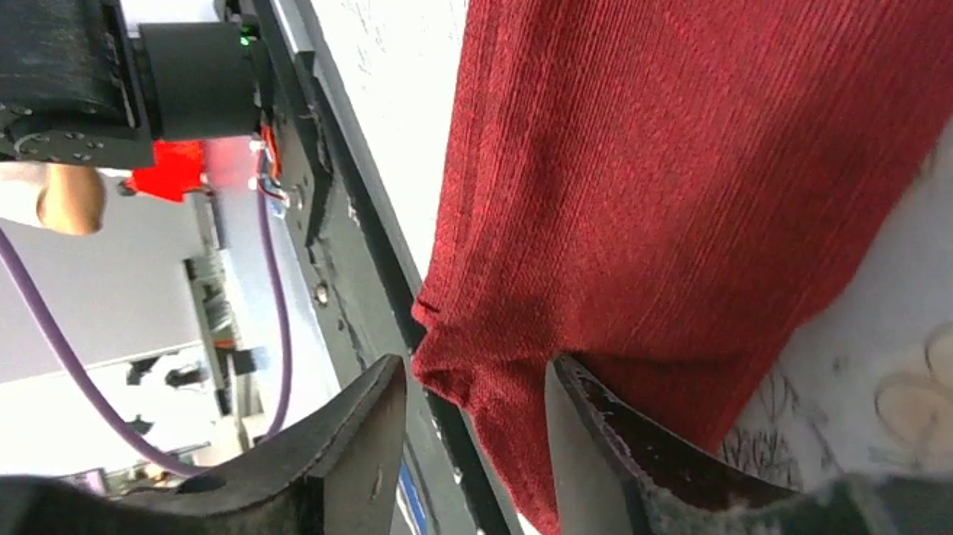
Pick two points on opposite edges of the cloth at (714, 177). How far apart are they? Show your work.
Physical size: about 8.2 cm
Endpoints: (467, 22), (856, 267)
Apparent size = sqrt((856 - 467)^2 + (267 - 22)^2) = 460 px
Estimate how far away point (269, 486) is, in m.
0.07
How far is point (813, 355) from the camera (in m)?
0.10
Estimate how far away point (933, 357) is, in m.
0.08
